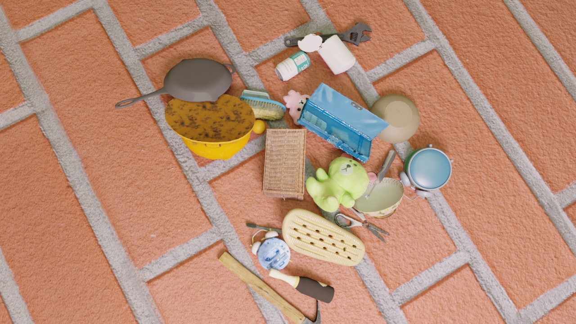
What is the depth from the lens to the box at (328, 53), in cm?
120.8
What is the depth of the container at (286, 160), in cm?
114.8
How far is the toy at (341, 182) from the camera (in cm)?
114.1
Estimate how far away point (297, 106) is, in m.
1.183
